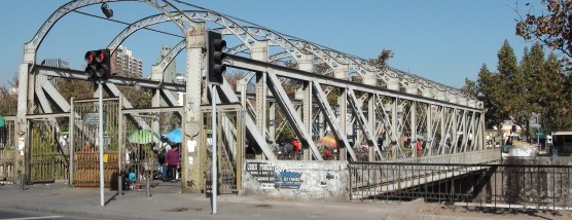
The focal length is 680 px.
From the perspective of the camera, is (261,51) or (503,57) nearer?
(261,51)

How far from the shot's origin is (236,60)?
19.3 metres

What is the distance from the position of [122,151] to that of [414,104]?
18.9 meters

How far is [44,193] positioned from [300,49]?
31.8 ft

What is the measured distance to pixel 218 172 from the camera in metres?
19.1

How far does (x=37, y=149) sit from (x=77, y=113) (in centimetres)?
236

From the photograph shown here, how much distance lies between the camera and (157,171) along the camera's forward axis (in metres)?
26.9

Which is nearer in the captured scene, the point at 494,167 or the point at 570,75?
the point at 570,75

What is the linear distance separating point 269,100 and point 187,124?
45.5ft

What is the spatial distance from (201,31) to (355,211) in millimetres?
7276

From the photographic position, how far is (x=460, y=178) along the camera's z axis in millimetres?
29119

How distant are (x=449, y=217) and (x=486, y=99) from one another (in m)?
54.2

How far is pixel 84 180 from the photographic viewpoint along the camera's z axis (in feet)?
71.5

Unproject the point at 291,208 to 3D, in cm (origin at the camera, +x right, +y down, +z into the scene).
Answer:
(13, 228, 1583)

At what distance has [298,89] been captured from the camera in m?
35.4

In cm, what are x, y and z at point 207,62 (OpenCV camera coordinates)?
(-170, -103, 1469)

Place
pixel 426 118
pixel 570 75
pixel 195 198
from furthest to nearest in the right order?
pixel 426 118, pixel 195 198, pixel 570 75

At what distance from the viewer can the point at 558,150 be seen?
56961 mm

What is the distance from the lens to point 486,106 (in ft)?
213

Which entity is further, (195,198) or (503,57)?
(503,57)

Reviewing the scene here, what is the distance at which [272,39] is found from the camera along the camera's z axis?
75.0 feet

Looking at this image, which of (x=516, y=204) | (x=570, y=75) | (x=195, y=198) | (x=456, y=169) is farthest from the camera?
(x=456, y=169)

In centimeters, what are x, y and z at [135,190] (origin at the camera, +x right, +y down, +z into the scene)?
(-459, 246, 2075)
